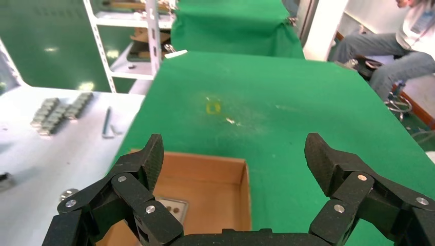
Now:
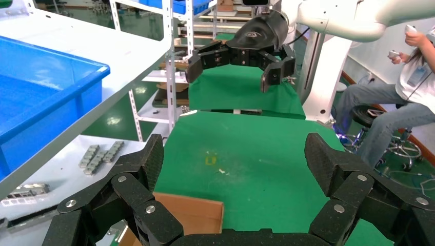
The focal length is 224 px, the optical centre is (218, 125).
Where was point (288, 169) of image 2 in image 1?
[315, 116]
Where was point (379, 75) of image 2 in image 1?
[371, 27]
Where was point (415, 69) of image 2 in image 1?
[422, 14]
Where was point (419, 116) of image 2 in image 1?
[422, 66]
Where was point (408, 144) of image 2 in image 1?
[399, 99]
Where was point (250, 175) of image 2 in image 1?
[269, 125]
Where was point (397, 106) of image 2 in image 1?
[396, 58]
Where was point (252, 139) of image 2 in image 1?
[262, 82]
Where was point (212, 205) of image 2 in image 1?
[230, 164]
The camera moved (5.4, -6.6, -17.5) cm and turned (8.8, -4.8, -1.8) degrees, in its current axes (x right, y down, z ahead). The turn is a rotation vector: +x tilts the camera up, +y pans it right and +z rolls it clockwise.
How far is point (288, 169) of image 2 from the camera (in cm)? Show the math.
Match in image 1: (315, 116)
Lens distortion: small
With the camera's turn undone = (315, 116) rotated by (-8.8, 4.8, 1.8) degrees = (339, 154)
Shift in x = 339 - 288 = 51 px
Pixels from centre = 339 - 218 = 121 px
Depth = (focal length * move right - pixels from centre * move ahead) / shift = (224 * 5.4 - 121 * (-17.5)) / 51 = (1209.6 - (-2117.5)) / 51 = 3327.1 / 51 = 65.2 cm
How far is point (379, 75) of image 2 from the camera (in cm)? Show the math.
Match in image 1: (371, 27)
Lens distortion: small
With the camera's turn undone = (371, 27) rotated by (-8.8, 4.8, 1.8) degrees = (394, 66)
Shift in x = 394 - 379 = 15 px
Pixels from centre = 394 - 218 = 176 px
Depth = (focal length * move right - pixels from centre * move ahead) / shift = (224 * 5.4 - 176 * (-17.5)) / 15 = (1209.6 - (-3080)) / 15 = 4289.6 / 15 = 286.0 cm
